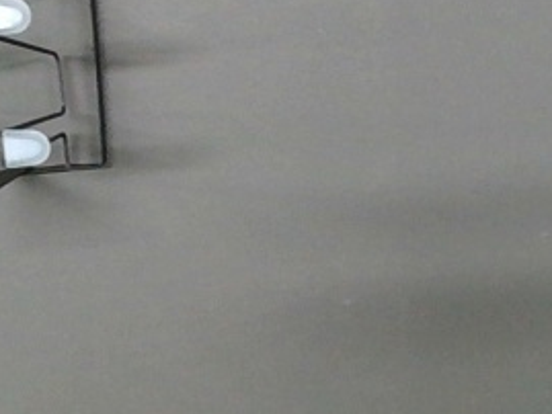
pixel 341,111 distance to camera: 58 centimeters
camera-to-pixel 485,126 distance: 58 centimeters
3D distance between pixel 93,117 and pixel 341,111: 18 centimeters
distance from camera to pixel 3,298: 62 centimeters
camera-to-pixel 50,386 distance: 64 centimeters
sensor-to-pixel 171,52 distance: 57 centimeters
